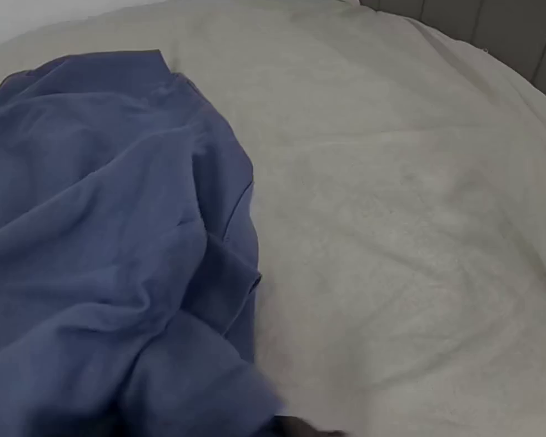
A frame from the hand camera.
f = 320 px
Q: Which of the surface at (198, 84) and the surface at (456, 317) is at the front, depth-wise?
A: The surface at (456, 317) is nearer the lens.
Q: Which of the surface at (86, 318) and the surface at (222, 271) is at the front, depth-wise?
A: The surface at (86, 318) is nearer the lens.
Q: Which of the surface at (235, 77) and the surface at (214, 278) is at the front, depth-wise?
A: The surface at (214, 278) is nearer the lens.
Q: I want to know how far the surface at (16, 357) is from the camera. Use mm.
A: It's 83 mm away.
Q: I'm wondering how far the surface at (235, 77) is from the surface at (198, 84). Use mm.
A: Around 36 mm, point to point.
